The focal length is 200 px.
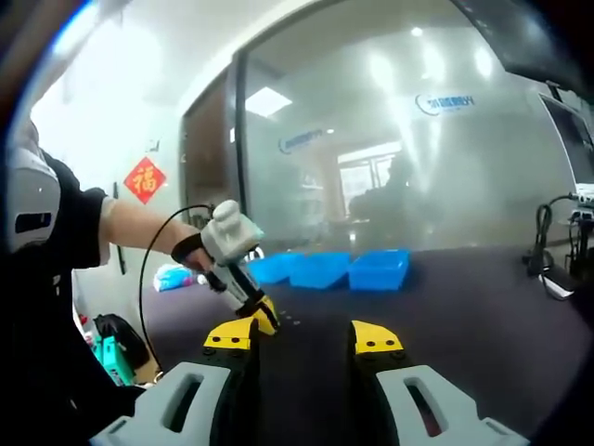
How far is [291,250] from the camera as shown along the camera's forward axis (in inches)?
36.74

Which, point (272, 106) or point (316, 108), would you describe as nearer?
point (316, 108)

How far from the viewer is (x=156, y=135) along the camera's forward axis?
1315 millimetres

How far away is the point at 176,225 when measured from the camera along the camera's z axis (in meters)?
0.249

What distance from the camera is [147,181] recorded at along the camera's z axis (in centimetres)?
129.5

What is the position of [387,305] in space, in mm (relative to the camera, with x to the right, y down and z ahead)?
(136, 130, 301)

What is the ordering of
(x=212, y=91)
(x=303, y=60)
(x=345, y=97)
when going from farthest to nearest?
(x=212, y=91)
(x=303, y=60)
(x=345, y=97)

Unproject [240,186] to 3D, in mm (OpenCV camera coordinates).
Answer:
(-372, -239, 1033)

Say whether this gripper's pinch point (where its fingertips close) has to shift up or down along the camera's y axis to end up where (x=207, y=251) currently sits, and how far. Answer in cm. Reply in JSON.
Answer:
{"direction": "up", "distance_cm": 2.6}

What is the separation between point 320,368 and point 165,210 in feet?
6.097

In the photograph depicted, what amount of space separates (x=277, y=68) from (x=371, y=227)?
99.5 centimetres

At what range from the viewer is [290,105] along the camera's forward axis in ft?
2.692

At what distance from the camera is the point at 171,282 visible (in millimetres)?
524

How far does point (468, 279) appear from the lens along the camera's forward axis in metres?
0.297

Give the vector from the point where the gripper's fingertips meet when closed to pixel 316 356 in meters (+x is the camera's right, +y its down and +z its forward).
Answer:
(0.000, 0.097, 0.074)

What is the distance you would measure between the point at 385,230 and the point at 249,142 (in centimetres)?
85.4

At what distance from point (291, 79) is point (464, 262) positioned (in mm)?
1065

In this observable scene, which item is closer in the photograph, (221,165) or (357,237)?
(357,237)

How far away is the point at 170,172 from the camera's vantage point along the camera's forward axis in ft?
4.825

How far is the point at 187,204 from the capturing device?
162.7 centimetres

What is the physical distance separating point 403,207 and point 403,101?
1.334 feet

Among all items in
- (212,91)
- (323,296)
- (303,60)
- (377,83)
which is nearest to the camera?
(323,296)

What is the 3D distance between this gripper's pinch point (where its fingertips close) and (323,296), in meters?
0.281

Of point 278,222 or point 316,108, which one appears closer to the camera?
point 316,108

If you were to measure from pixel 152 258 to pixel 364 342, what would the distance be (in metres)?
1.905

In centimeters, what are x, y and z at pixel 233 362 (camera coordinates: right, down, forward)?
(-2.9, 5.2, 6.0)

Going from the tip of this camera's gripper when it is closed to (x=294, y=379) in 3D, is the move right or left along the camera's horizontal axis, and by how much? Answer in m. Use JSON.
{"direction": "left", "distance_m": 0.025}
